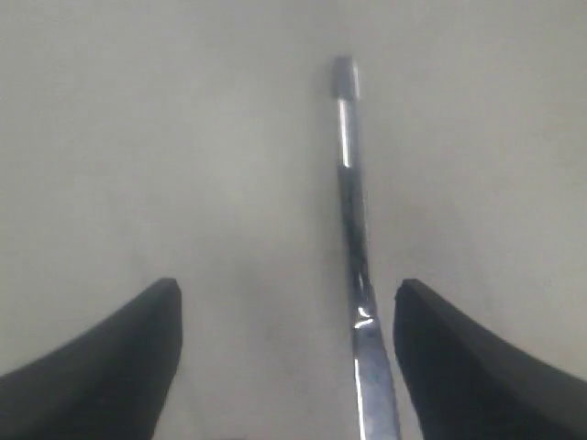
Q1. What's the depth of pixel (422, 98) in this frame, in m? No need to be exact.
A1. 0.19 meters.

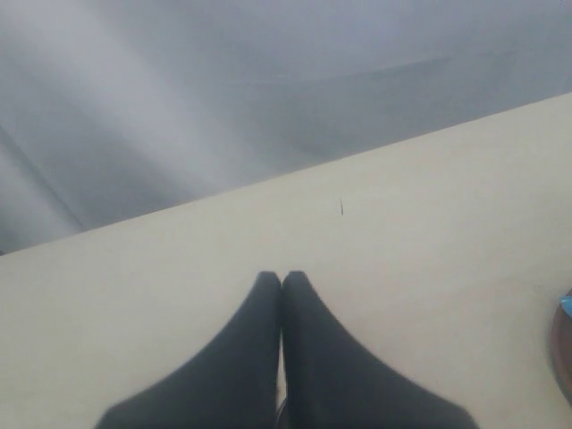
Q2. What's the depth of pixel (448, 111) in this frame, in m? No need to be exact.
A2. 0.75 meters.

